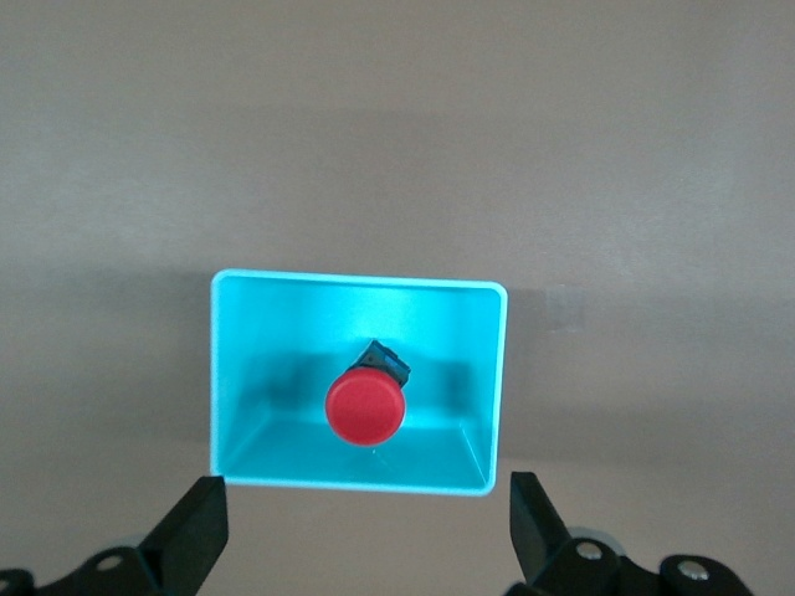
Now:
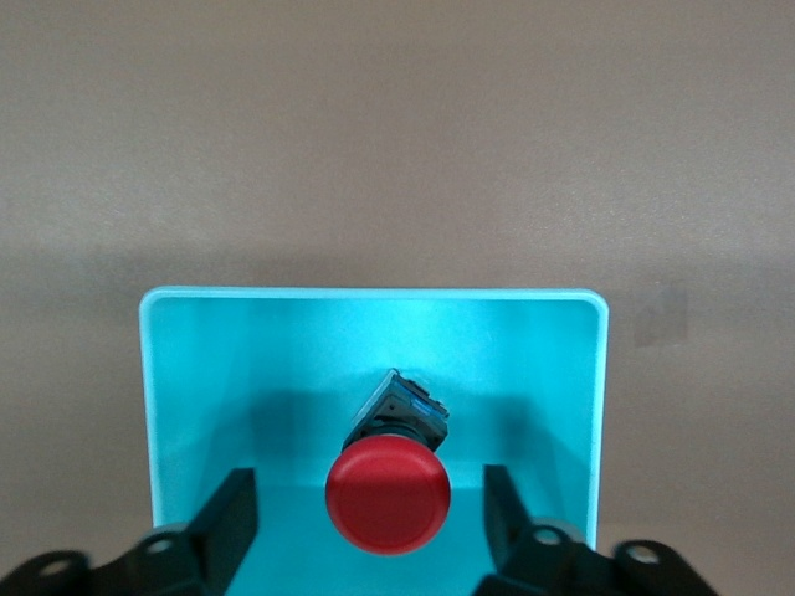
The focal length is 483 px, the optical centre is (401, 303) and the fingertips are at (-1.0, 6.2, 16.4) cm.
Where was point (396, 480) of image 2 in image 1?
[371, 395]
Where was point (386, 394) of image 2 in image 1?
[367, 351]
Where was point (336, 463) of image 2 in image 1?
[332, 386]
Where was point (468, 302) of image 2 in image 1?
[426, 291]
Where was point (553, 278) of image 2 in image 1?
[487, 276]
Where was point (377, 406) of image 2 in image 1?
[360, 359]
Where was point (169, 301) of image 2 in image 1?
[230, 278]
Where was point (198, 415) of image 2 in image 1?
[239, 363]
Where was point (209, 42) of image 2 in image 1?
[252, 102]
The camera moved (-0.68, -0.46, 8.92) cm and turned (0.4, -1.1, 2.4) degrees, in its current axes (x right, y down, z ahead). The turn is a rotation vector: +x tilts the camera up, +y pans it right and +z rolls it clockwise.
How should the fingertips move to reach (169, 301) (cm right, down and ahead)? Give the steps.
Same point in image 1: (230, 278)
Lens distortion: small
Corrected for the turn = (230, 278) rotated by (-0.4, 1.1, -2.4) degrees = (240, 288)
Disparity in x = 240 − 169 = 71 px
Pixels from centre = 240 − 401 = -161 px
Depth = (focal length × move right − pixels from centre × move ahead) ÷ disparity = (483 × (-0.68) − (-161) × 8.92) ÷ 71 = (-328.44 − (-1436.12)) ÷ 71 = 1107.68 ÷ 71 = 15.6 cm
Right of the camera = (x − centre x) × depth ÷ focal length = (169 − 401) × 15.6 ÷ 483 = -7.5 cm
Down from the camera = (y − centre y) × depth ÷ focal length = (301 − 303) × 15.6 ÷ 483 = -0.1 cm
Offset = (right, down, depth) − fingertips = (-7.5, -0.1, 15.6) − (-1.0, 6.2, 16.4) = (-6.5, -6.3, -0.8) cm
Is that point where the fingertips would close? no
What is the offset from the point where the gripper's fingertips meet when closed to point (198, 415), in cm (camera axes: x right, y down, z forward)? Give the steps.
Same point in image 1: (239, 363)
Lens distortion: small
Corrected for the turn = (239, 363) rotated by (-0.4, 1.1, -2.4) degrees = (252, 373)
Disparity in x = 252 − 198 = 54 px
Pixels from centre = 252 − 401 = -149 px
Depth = (focal length × move right − pixels from centre × move ahead) ÷ disparity = (483 × (-0.68) − (-149) × 8.92) ÷ 54 = (-328.44 − (-1329.08)) ÷ 54 = 1000.64 ÷ 54 = 18.5 cm
Right of the camera = (x − centre x) × depth ÷ focal length = (198 − 401) × 18.5 ÷ 483 = -7.8 cm
Down from the camera = (y − centre y) × depth ÷ focal length = (415 − 303) × 18.5 ÷ 483 = 4.3 cm
Offset = (right, down, depth) − fingertips = (-7.8, 4.3, 18.5) − (-1.0, 6.2, 16.4) = (-6.8, -1.9, 2.1) cm
Is that point where the fingertips would close? no
